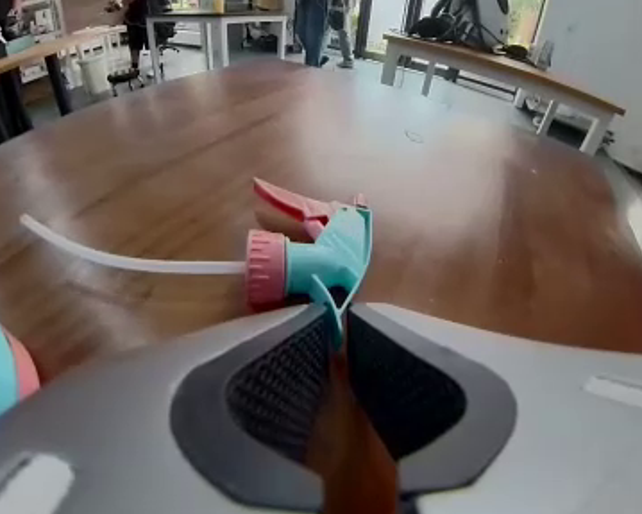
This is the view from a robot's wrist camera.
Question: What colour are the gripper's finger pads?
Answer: Black

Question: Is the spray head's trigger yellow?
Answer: No, the spray head's trigger is pinkish red.

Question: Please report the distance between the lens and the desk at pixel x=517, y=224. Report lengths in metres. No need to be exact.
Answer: Roughly 0.17 metres from the viewpoint.

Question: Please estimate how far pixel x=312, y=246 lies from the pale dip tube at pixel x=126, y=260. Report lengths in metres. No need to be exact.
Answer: About 0.09 metres, straight-line.

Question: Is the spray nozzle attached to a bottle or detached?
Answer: Detached

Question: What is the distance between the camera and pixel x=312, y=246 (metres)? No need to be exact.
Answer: Depth: 0.13 metres.

